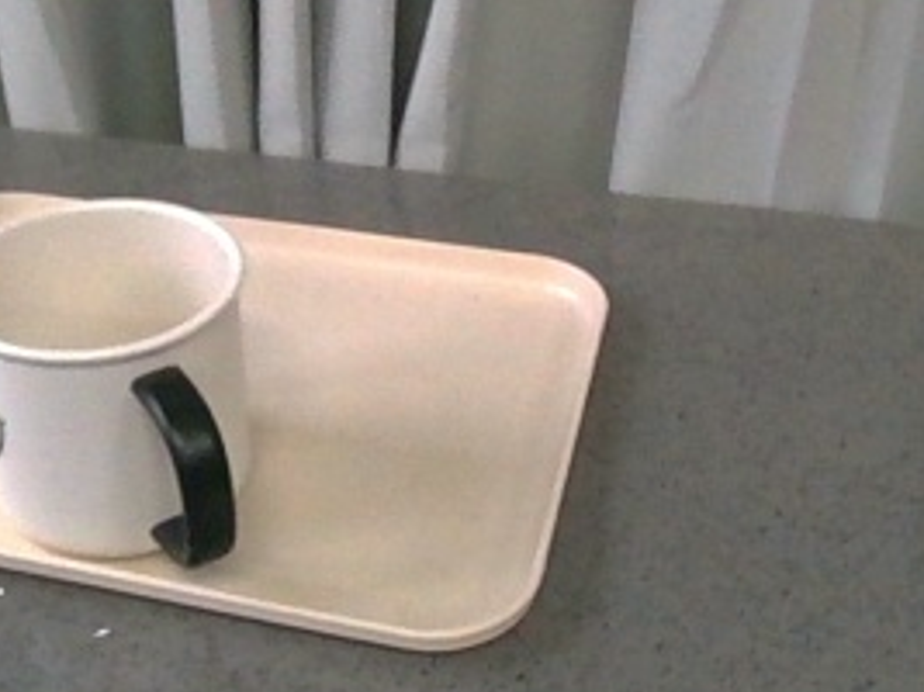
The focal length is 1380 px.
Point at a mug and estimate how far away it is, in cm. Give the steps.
Location: (95, 313)
Edge pixels: (90, 202), (104, 554)
Size in pixels = √((104 - 90)² + (554 - 202)²) = 352 px
Physical size ≈ 12.0 cm
Distance from the camera = focal length · physical size / size in pixels = 1380 · 12.0 / 352 = 47.0 cm
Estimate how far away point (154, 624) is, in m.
0.430
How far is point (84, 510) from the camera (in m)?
0.435
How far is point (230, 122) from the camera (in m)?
0.706
